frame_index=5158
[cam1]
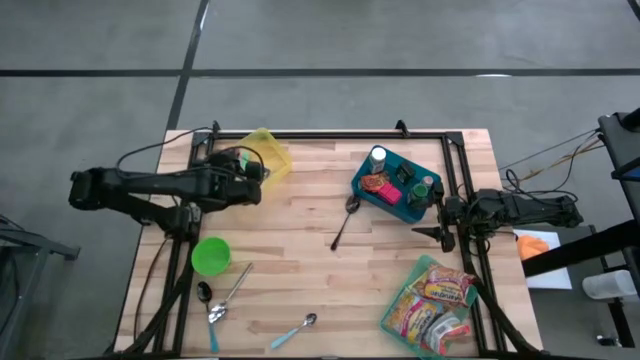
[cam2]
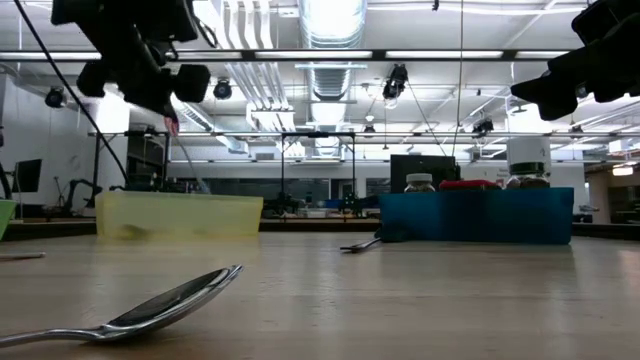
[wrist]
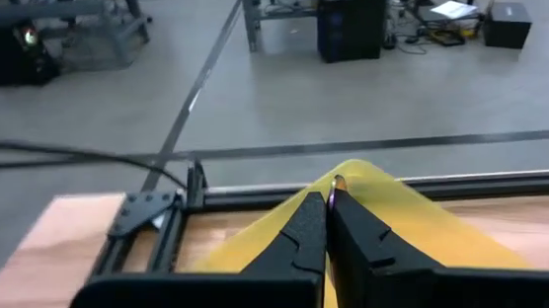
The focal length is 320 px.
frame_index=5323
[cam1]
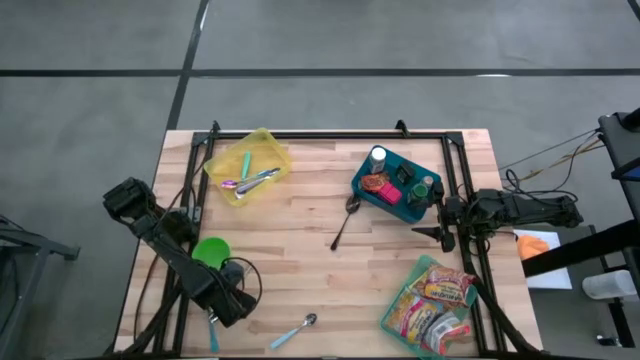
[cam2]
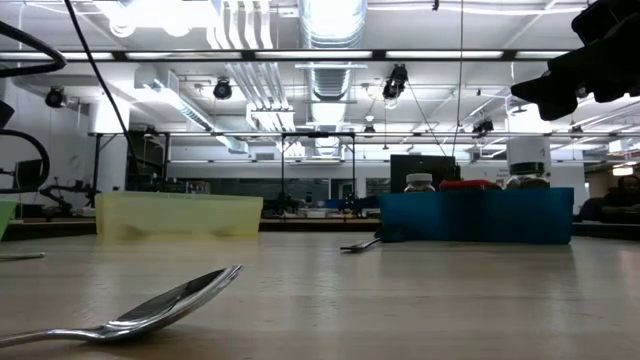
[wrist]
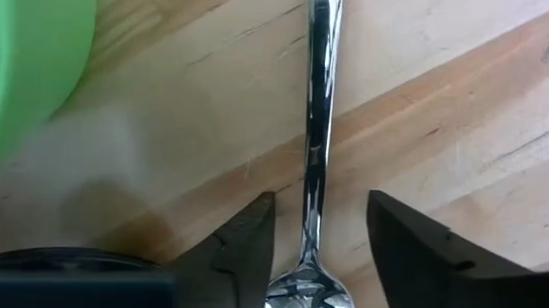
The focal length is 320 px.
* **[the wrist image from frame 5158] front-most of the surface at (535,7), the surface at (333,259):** the surface at (333,259)
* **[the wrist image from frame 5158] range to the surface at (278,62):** 2.62 m
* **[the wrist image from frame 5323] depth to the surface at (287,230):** 0.11 m
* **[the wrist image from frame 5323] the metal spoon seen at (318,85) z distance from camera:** 0.09 m
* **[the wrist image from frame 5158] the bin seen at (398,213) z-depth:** 0.32 m
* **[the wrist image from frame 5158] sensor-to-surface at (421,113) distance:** 1.90 m
